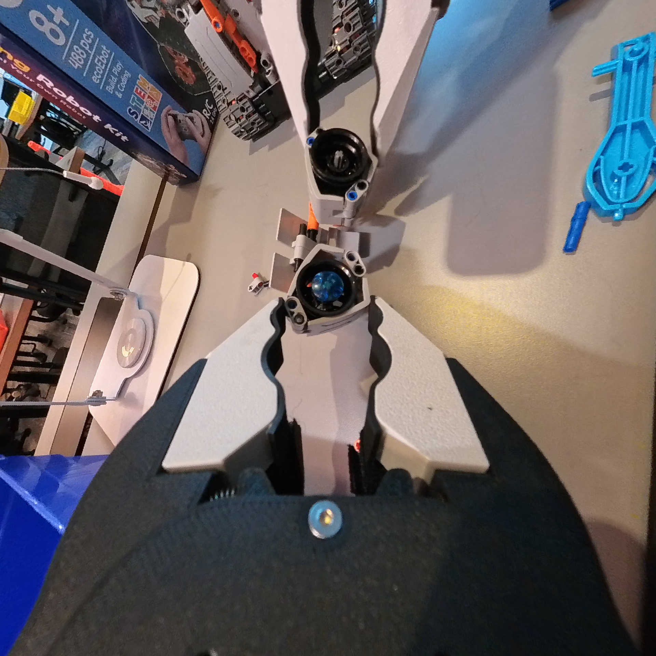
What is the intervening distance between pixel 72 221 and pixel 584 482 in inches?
63.23

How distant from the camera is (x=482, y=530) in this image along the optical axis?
0.05 metres

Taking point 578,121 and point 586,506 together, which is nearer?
point 586,506

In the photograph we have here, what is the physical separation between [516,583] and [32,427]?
338.9 cm

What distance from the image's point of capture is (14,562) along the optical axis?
0.24 metres

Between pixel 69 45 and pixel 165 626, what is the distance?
41.3 centimetres

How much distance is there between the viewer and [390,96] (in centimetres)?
13.2

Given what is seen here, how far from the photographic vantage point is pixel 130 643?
3.7 centimetres

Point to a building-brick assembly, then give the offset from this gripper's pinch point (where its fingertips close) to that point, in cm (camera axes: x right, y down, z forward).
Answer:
(312, 234), offset (-1.0, -4.6, 3.0)

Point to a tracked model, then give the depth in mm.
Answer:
[241, 89], 248 mm

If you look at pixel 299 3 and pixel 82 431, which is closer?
pixel 299 3

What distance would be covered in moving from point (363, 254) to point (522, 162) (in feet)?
0.34

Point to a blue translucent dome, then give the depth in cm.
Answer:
[325, 287], 13.3 cm

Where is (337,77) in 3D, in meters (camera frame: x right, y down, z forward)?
(0.008, -0.219, 0.240)

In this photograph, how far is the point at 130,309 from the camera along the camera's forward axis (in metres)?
0.37

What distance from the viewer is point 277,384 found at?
0.272 feet

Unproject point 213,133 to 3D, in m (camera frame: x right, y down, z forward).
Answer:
(-0.154, -0.260, 0.368)

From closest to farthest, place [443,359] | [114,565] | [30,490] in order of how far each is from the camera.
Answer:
[114,565] → [443,359] → [30,490]

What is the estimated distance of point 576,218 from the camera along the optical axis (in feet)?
0.43

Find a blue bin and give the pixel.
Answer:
(35, 515)

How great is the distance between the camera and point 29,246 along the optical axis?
261mm

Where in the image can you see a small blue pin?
(576, 227)

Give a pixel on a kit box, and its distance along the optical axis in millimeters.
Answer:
(106, 81), 269 millimeters
